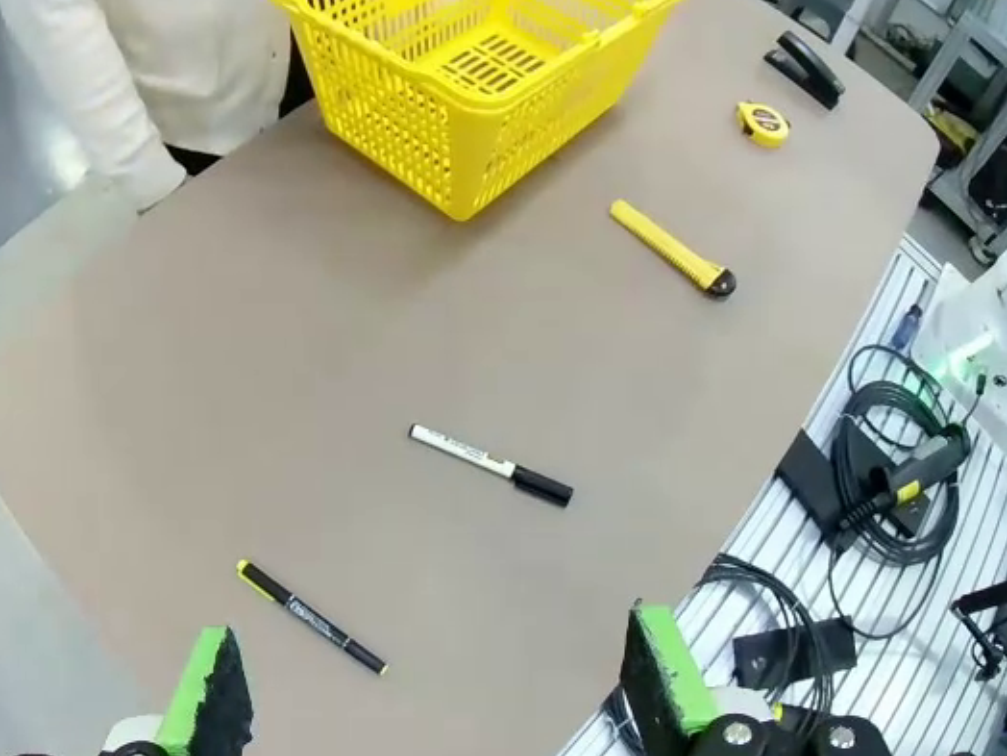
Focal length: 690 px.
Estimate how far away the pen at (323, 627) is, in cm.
50.7
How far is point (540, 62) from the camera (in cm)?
71.6
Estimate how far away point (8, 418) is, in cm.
53.8
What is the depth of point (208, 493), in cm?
52.5
